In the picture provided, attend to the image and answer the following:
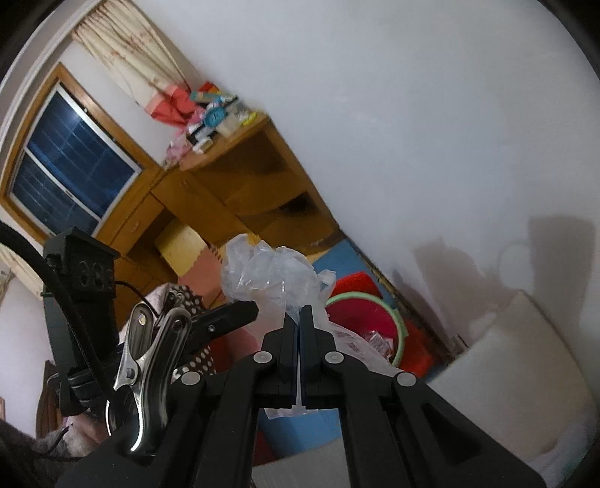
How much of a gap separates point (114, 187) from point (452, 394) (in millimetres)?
2575

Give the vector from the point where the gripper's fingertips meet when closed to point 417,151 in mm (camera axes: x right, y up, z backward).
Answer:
(133, 153, -94)

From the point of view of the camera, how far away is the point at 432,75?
11.9cm

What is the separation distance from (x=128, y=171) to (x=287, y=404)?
2.347m

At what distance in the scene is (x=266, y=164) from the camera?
3.885ft

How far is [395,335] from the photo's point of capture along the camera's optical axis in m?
0.652

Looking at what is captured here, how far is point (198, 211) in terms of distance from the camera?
5.162ft

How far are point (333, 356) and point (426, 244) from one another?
1.229 feet

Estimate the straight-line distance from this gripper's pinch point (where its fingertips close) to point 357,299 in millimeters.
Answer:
487

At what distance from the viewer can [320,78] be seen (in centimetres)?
26.4

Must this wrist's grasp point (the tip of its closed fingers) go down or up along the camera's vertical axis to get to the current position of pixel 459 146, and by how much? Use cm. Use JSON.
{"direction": "up", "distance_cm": 13.2}

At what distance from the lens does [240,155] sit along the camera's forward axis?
1096 millimetres

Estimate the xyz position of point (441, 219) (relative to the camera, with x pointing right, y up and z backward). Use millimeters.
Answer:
(195, 46, -275)

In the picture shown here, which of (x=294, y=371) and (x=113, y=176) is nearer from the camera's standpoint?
(x=294, y=371)

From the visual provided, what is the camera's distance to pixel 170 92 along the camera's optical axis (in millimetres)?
1084

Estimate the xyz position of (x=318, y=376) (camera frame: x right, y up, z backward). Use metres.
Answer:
(0.006, -0.046, -0.076)

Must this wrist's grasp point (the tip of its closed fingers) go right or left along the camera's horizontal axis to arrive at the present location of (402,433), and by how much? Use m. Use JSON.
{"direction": "right", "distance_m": 0.030}

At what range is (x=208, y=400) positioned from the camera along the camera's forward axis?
0.208 ft

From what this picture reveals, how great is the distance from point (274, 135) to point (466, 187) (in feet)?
2.469

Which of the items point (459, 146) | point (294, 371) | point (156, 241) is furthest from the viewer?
point (156, 241)

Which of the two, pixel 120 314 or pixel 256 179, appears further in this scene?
pixel 120 314

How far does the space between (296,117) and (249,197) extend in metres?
0.745

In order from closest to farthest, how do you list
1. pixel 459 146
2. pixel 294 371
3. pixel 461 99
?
pixel 294 371 → pixel 461 99 → pixel 459 146

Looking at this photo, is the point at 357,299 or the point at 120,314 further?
the point at 120,314

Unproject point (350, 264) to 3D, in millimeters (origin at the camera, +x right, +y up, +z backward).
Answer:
(262, -64, -1212)

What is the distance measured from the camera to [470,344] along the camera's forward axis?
439 mm

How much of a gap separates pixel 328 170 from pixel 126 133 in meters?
1.829
